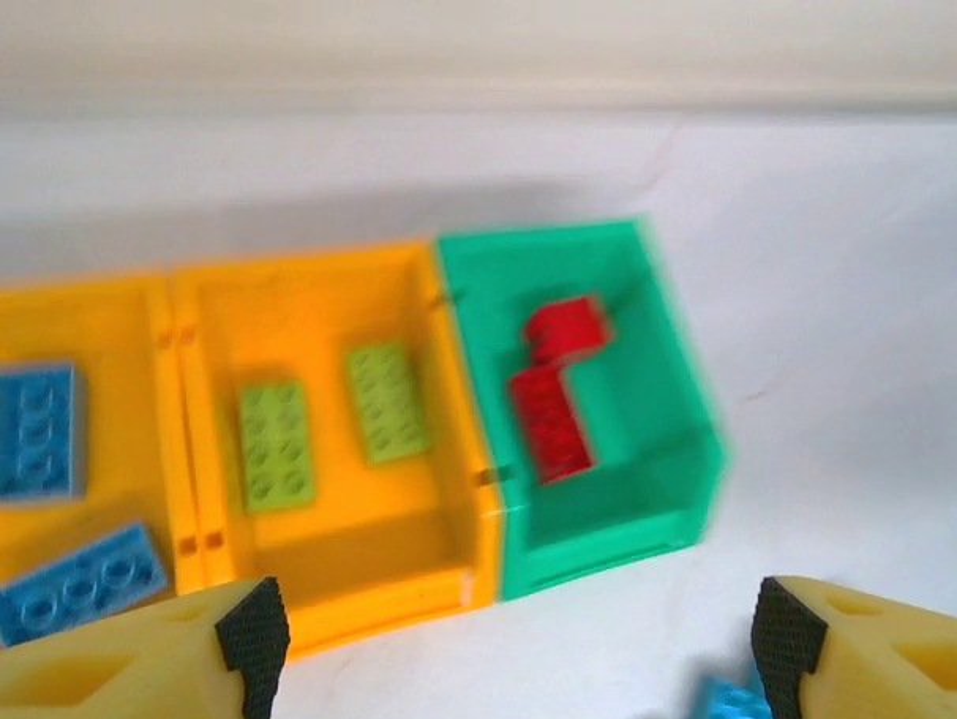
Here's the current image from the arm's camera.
[request] Is the gap between the fingertips and the lime green studded brick at [384, 391] smaller than 120 mm? Write 1 for yes and 0 for no.
[reply] 0
[request] For alignment with the orange-yellow bin at [390, 549], is a left correction of the hand required? Write 1 for yes and 0 for no.
[reply] 1
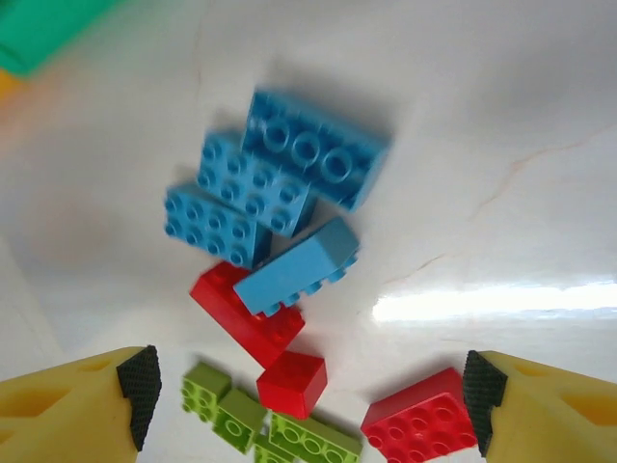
[request] Is the gap between the fingertips and the red lego at [418, 424] smaller than 60 mm? Write 1 for yes and 0 for no.
[reply] 0
[request] For alignment with the blue lego at [245, 182], is a left correction of the hand required? Write 1 for yes and 0 for no.
[reply] 1
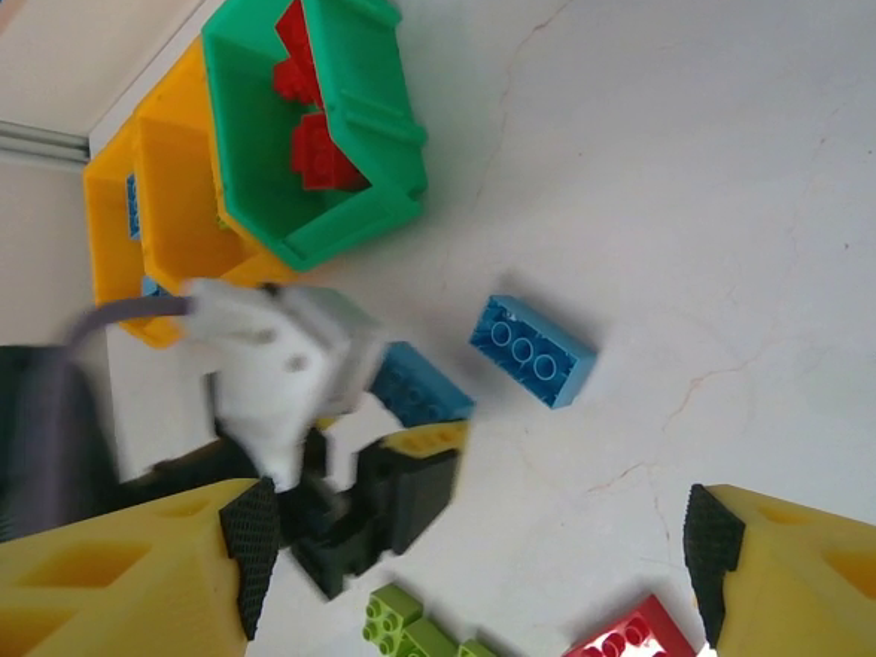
[request] Is the gap between the fingertips and the blue brick at [544, 358] smaller than 500 mm? Write 1 for yes and 0 for no.
[reply] 1
[request] For alignment with the red lego at [647, 630], is a left correction of the hand required? Write 1 for yes and 0 for no.
[reply] 0
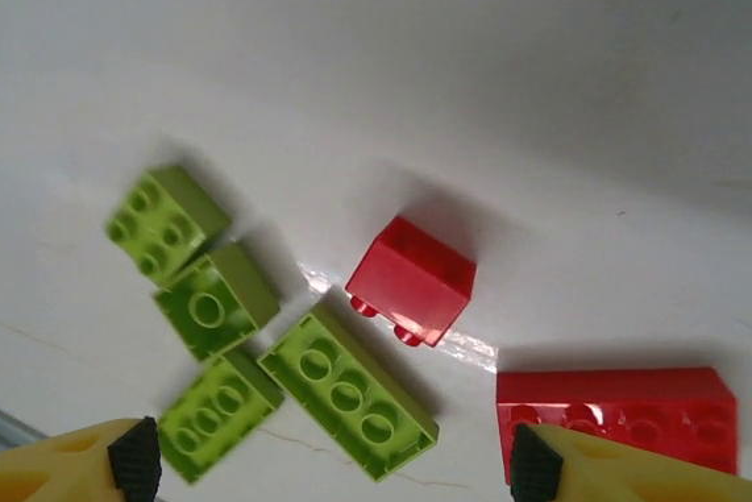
[request] Is the gap between the fingertips and the lime green lego at [318, 362] smaller than 70 mm? Write 1 for yes and 0 for no.
[reply] 0
[request] For alignment with the red lego at [411, 279], is a left correction of the hand required? Write 1 for yes and 0 for no.
[reply] 0
